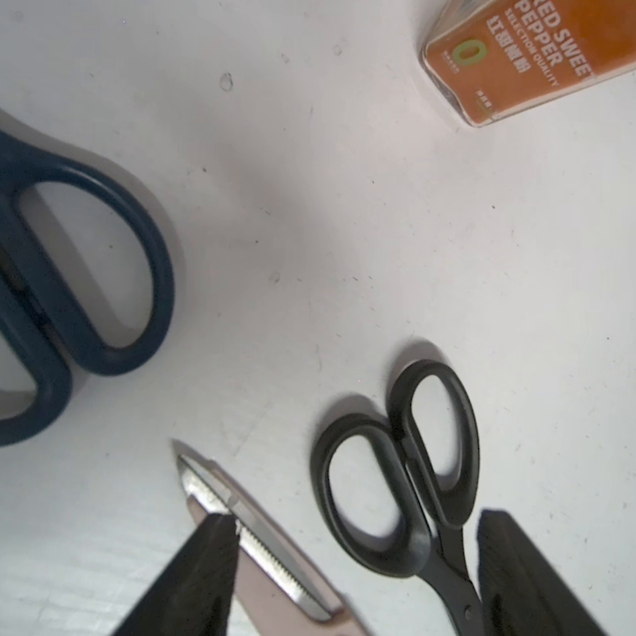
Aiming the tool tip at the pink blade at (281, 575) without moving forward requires three centimetres to the left and six centimetres down.
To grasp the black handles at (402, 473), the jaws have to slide right.
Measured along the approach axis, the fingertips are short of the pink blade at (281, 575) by three centimetres.
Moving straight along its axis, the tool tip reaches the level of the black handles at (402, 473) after six centimetres.
